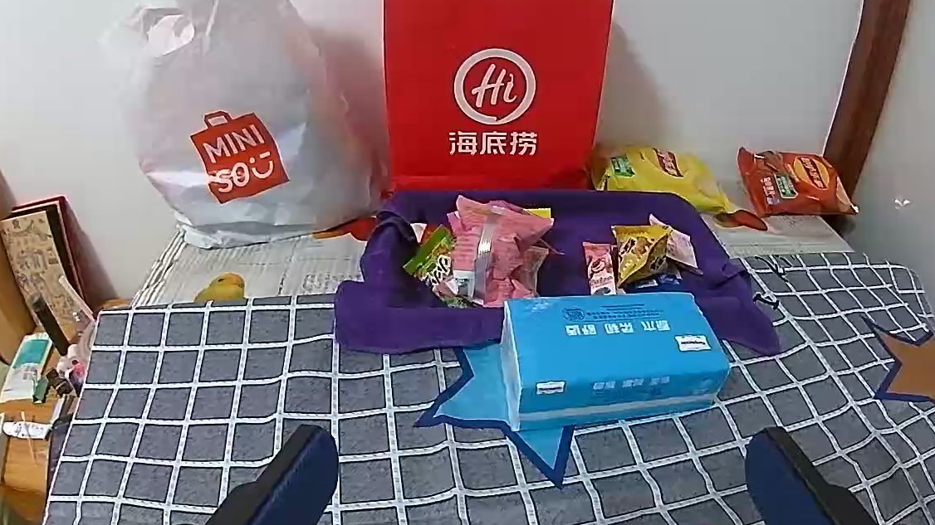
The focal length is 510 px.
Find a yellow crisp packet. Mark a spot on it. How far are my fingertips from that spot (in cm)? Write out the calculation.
Where the fingertips would meet: at (541, 420), depth ≈ 13.1 cm
Yellow crisp packet: at (640, 245), depth ≈ 46.4 cm
Forward = object depth - fingertip depth = 46.4 - 13.1 = 33.3 cm
Right of the fingertips ≈ 9.0 cm
Down from the fingertips ≈ -7.4 cm
Distance = √(forward² + right² + down²) = √(33.3² + 9.0² + (-7.4)²) = 35.3 cm
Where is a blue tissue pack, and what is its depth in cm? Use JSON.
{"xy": [580, 361], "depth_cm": 34.4}
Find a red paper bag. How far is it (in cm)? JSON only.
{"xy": [492, 57], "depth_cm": 48.2}
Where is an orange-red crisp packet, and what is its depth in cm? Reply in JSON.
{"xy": [779, 181], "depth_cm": 67.7}
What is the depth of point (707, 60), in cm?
63.4
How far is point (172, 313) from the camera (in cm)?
38.3
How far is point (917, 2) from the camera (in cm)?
52.8
